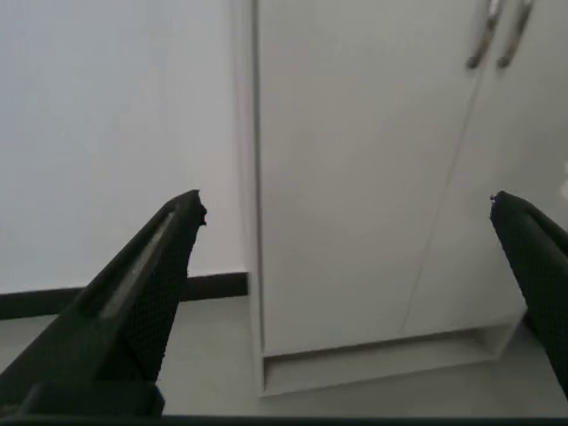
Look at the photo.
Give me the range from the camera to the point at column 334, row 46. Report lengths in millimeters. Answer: 362 millimeters
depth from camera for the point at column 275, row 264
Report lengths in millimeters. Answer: 512 millimeters
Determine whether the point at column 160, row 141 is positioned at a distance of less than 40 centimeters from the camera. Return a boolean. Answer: false
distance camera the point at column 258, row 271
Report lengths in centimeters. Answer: 51.0 centimeters
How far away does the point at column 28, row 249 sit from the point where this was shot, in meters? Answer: 0.763 meters
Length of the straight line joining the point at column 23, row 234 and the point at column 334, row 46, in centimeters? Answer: 67.6 centimeters
